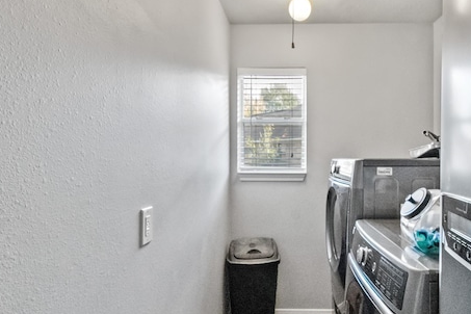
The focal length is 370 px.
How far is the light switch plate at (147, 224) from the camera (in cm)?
127.8
